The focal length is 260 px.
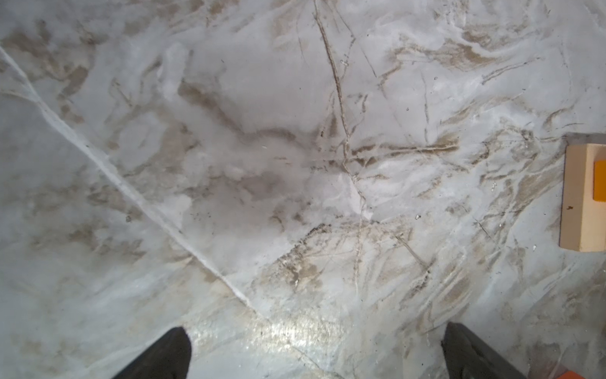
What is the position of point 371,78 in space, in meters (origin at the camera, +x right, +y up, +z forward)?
(0.045, 0.067, 0.169)

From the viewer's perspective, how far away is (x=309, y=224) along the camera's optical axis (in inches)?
6.57

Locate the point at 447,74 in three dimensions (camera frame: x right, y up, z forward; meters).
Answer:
(0.101, 0.074, 0.177)

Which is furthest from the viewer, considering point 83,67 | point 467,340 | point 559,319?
point 559,319

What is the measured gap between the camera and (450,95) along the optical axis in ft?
0.582

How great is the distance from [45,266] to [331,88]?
0.612 feet

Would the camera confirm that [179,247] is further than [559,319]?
No

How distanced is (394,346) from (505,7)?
9.42 inches

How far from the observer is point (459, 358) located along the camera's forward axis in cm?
8.0

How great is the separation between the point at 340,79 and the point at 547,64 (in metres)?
0.164

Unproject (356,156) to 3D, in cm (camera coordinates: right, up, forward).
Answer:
(3.5, 2.0, 17.0)

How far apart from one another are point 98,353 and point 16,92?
5.42 inches

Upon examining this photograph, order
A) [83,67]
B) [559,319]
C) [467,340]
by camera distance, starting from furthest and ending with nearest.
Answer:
[559,319] > [83,67] > [467,340]

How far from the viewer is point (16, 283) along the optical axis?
0.148 meters

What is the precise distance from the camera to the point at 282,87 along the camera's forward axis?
0.162 m

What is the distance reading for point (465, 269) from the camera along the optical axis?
18.3 centimetres

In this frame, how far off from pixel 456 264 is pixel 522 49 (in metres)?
0.156

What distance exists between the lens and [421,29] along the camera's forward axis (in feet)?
0.568

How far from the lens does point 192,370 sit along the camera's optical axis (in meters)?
0.160

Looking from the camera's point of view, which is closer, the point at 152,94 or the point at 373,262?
the point at 152,94

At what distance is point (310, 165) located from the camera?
0.166 meters

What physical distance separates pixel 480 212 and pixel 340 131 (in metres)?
0.118

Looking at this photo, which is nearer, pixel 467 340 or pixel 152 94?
pixel 467 340
